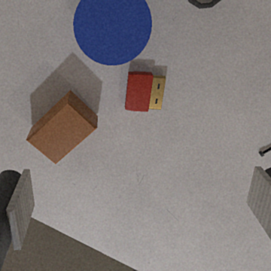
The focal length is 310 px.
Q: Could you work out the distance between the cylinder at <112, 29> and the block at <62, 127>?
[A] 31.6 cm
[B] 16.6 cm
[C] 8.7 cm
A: [C]
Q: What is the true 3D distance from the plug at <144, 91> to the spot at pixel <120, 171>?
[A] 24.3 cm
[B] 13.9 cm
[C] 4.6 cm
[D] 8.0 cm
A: [D]
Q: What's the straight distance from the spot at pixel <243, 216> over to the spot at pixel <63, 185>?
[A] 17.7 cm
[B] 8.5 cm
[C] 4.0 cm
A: [A]
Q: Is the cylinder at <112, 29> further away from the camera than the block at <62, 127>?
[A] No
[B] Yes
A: [A]
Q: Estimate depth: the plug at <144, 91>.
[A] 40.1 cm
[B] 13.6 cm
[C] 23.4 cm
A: [C]
